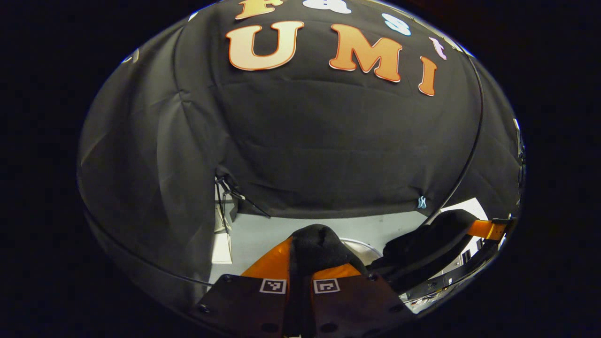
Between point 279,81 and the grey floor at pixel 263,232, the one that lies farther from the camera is the grey floor at pixel 263,232.
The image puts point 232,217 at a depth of 95.2 centimetres.
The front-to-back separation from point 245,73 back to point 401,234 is 51.2 centimetres.
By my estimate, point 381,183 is 89.2 centimetres from the camera.
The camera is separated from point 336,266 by 8.5 centimetres.
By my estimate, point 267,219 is 101.5 centimetres from the camera.
